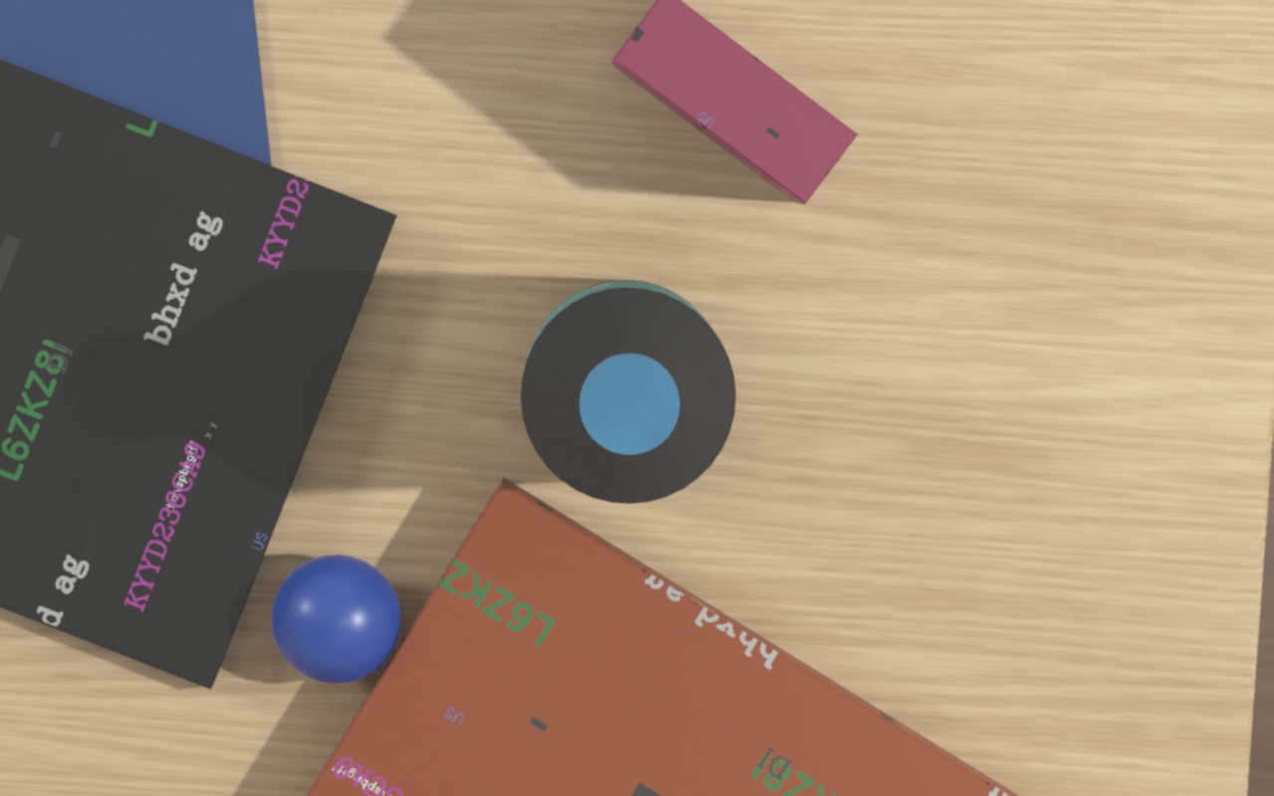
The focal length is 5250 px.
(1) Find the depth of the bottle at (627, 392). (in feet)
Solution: Around 5.2 feet
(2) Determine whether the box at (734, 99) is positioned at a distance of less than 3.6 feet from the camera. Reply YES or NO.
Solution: NO
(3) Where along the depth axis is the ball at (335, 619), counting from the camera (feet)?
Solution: Around 5.6 feet
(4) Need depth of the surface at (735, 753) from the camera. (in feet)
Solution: Around 5.7 feet
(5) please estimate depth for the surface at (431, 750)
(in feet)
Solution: Around 5.7 feet
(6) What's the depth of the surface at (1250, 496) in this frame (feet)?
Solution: Around 5.8 feet
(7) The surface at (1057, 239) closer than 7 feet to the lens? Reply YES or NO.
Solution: YES
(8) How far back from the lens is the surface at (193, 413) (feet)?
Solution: Around 5.7 feet
